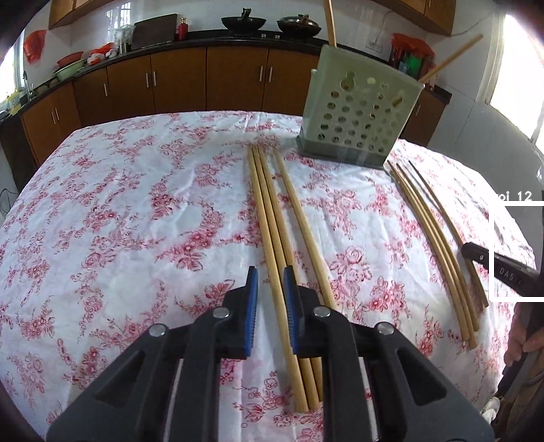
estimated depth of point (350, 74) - 17 cm.
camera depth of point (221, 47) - 90 cm.
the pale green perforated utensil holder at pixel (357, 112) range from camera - 20 cm.
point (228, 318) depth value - 7 cm.
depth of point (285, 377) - 10 cm.
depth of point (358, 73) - 16 cm.
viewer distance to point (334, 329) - 6 cm.
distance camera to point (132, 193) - 18 cm.
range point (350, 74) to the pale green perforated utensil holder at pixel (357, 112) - 5 cm.
